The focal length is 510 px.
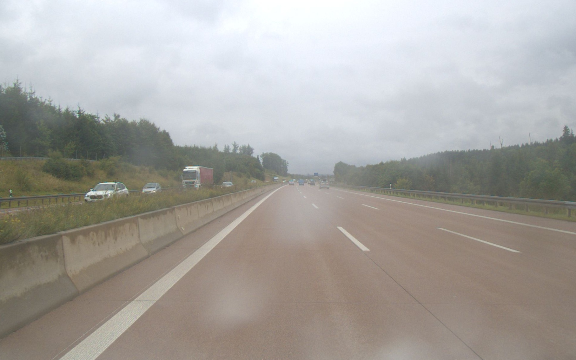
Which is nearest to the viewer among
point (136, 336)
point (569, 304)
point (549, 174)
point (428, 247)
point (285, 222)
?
point (136, 336)

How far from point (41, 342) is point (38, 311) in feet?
2.72

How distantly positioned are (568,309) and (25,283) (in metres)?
6.35

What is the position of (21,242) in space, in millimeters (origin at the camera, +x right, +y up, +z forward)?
(-3001, -670, 5809)

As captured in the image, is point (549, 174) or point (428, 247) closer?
point (428, 247)

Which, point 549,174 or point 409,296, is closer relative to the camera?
point 409,296

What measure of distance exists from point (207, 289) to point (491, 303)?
3.79 metres

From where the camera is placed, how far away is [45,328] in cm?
528

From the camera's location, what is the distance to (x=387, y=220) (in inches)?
794

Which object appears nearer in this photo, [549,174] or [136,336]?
[136,336]

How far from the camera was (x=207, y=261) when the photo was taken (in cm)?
969

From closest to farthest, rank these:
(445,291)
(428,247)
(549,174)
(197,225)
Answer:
(445,291) < (428,247) < (197,225) < (549,174)

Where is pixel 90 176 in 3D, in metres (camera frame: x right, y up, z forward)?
(-28.99, 0.55, 75.53)

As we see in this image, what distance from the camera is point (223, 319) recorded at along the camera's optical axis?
5673 mm

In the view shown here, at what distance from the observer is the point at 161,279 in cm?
785

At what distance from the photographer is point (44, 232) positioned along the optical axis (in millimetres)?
6590

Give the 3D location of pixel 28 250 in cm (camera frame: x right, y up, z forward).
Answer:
(-293, -75, 582)

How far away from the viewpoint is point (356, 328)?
5387 millimetres

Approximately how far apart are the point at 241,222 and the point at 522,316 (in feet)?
44.1

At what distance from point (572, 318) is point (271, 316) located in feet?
11.3

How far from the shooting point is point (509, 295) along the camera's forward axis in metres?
7.03

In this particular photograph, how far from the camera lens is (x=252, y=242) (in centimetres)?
1261

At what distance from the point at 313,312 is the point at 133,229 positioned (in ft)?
16.5
